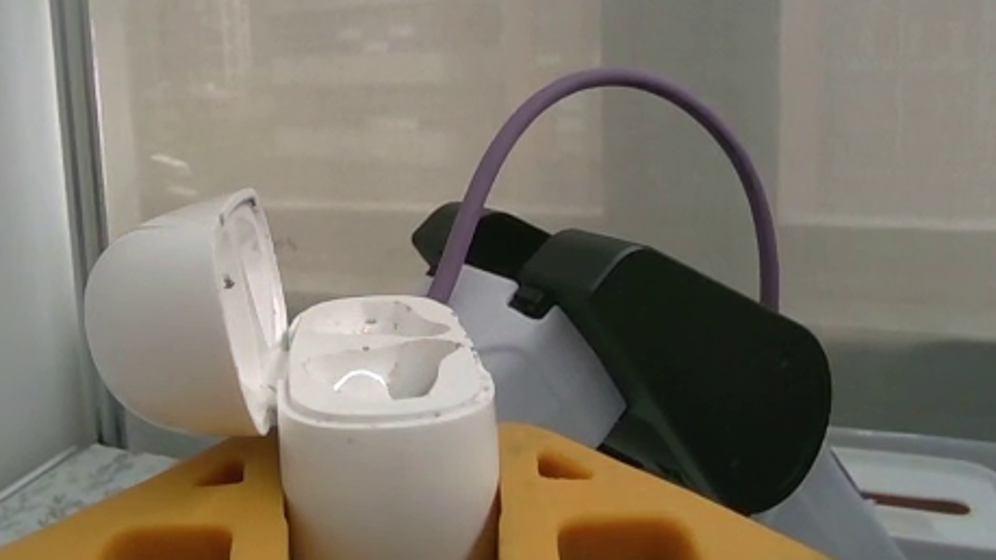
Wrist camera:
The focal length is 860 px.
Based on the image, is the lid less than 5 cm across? yes
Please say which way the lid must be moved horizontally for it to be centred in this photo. right
